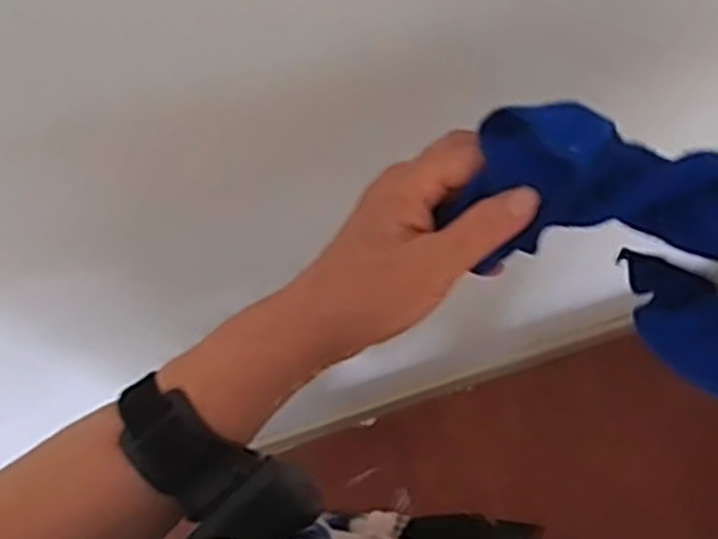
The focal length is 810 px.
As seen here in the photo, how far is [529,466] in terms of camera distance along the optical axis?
4.164 ft

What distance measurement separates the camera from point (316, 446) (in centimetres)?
125.3

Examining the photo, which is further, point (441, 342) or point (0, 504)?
point (441, 342)

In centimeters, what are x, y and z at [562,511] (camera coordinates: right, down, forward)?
(30.0, 35.7, 123.9)

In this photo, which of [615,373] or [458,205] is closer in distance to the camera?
[458,205]

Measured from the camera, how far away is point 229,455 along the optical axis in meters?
0.370

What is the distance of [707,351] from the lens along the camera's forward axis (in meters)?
0.385

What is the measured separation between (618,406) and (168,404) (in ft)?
3.391

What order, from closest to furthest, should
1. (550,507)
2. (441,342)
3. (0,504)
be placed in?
(0,504)
(441,342)
(550,507)

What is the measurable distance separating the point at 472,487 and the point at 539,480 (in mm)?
102

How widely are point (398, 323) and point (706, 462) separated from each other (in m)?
0.994

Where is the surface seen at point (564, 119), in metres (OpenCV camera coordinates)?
(0.093, -0.068, 0.371)

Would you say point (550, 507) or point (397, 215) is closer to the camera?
point (397, 215)

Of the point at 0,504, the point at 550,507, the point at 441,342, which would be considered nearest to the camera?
the point at 0,504

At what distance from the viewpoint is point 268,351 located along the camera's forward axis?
0.363 meters

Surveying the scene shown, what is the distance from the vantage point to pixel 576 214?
0.365m

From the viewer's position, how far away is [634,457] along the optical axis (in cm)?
123.5

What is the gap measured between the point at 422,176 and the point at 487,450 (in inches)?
38.79

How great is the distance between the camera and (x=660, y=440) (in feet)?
4.029

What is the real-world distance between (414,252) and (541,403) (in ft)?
3.255

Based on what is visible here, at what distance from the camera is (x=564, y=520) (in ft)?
4.045

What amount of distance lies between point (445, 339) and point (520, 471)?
1.147 feet

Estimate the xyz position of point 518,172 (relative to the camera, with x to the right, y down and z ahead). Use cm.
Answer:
(7.1, -4.3, 36.1)
